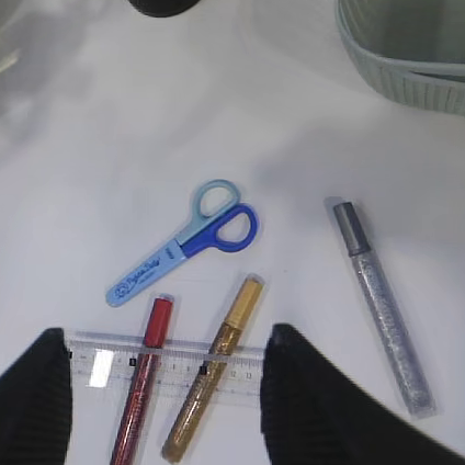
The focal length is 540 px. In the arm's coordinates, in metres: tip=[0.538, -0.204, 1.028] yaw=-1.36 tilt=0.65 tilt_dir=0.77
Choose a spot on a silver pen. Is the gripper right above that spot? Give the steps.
Silver pen: at (383, 308)
Going straight down, the gripper lands at: (298, 305)
Error right in the picture ≈ 0.050 m
Error up in the picture ≈ 0.000 m
Picture right, in the arm's axes = (cos(yaw), sin(yaw)) = (cos(-1.36), sin(-1.36)) = (0.209, -0.978)
Picture up, in the arm's axes = (-sin(yaw), cos(yaw)) = (0.978, 0.209)
Move = error right * picture right + error up * picture up = 0.050 * (0.209, -0.978) + 0.000 * (0.978, 0.209) = (0.010, -0.049) m
New position = tip + move = (0.538, -0.204) + (0.010, -0.049) = (0.548, -0.253) m
Length of the move = sqrt(0.010^2 + (-0.049)^2) = 0.050 m
Lined up (within 0.02 m)? 0.050 >= 0.02, so no
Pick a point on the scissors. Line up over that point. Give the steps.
Scissors: at (201, 235)
Going straight down, the gripper lands at: (298, 305)
Error right in the picture ≈ -0.063 m
Error up in the picture ≈ 0.048 m
Picture right, in the arm's axes = (cos(yaw), sin(yaw)) = (cos(-1.36), sin(-1.36)) = (0.209, -0.978)
Picture up, in the arm's axes = (-sin(yaw), cos(yaw)) = (0.978, 0.209)
Move = error right * picture right + error up * picture up = -0.063 * (0.209, -0.978) + 0.048 * (0.978, 0.209) = (0.034, 0.072) m
New position = tip + move = (0.538, -0.204) + (0.034, 0.072) = (0.572, -0.132) m
Length of the move = sqrt(0.034^2 + 0.072^2) = 0.080 m
Lined up already (within 0.02 m)? 0.080 >= 0.02, so no
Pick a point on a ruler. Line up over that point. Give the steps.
Ruler: at (103, 358)
Going straight down, the gripper lands at: (298, 305)
Error right in the picture ≈ -0.136 m
Error up in the picture ≈ -0.036 m
Picture right, in the arm's axes = (cos(yaw), sin(yaw)) = (cos(-1.36), sin(-1.36)) = (0.209, -0.978)
Picture up, in the arm's axes = (-sin(yaw), cos(yaw)) = (0.978, 0.209)
Move = error right * picture right + error up * picture up = -0.136 * (0.209, -0.978) + (-0.036) * (0.978, 0.209) = (-0.064, 0.125) m
New position = tip + move = (0.538, -0.204) + (-0.064, 0.125) = (0.474, -0.079) m
Length of the move = sqrt((-0.064)^2 + 0.125^2) = 0.140 m
Lined up already (within 0.02 m)? 0.140 >= 0.02, so no
